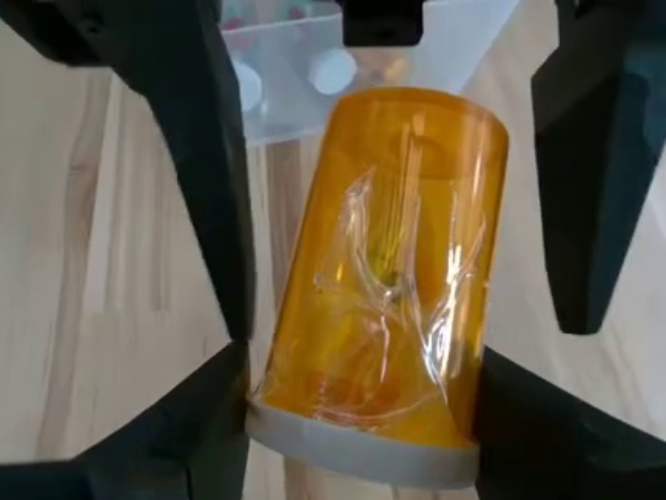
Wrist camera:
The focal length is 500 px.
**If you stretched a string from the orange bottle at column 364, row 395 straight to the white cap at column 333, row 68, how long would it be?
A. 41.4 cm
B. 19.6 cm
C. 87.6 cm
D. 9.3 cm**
B

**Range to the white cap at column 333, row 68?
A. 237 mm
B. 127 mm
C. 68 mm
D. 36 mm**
A

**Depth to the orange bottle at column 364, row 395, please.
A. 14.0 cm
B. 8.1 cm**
B

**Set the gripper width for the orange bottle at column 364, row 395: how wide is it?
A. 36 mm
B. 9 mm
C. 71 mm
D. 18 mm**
A

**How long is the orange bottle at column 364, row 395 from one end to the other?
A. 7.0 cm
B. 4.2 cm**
A

